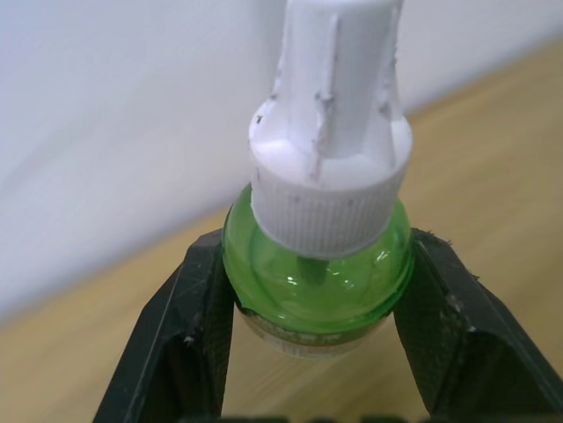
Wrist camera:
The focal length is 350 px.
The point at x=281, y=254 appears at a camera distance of 6cm.
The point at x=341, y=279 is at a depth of 6cm.
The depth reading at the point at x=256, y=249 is 7cm.
